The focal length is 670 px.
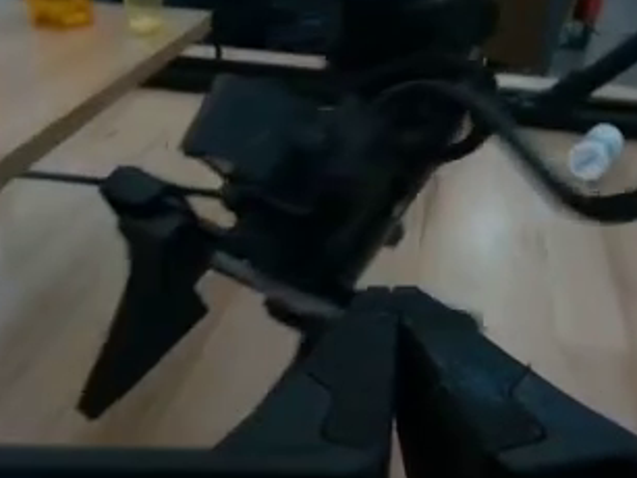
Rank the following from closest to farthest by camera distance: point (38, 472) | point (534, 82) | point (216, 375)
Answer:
point (38, 472) → point (216, 375) → point (534, 82)

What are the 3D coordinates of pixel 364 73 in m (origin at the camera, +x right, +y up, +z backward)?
(0.017, 0.063, -0.252)

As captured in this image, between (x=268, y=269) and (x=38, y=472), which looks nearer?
(x=38, y=472)

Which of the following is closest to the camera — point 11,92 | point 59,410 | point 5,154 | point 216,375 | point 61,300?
point 5,154

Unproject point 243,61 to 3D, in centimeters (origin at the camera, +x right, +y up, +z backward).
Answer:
(-9.1, 21.8, -81.8)

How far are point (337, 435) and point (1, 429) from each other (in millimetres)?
323

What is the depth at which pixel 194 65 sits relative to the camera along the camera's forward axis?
79.7 cm

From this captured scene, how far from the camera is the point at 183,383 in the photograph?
36.5cm

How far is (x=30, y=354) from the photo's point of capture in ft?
1.25

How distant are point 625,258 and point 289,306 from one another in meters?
0.32

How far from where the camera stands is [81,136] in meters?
0.65

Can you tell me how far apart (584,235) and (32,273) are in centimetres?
40.2

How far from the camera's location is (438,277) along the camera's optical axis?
460mm

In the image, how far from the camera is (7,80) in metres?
0.33

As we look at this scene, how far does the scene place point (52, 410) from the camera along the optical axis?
1.138 feet

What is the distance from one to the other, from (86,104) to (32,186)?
10.80 inches

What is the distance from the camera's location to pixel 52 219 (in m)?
0.51

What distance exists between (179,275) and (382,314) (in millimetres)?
205

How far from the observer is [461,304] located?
1.428 ft

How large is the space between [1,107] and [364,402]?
0.932ft

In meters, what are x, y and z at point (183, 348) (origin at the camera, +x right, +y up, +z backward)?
(-0.077, -0.062, -0.390)

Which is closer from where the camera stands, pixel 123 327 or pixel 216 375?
pixel 123 327

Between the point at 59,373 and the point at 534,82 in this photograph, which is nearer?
the point at 59,373
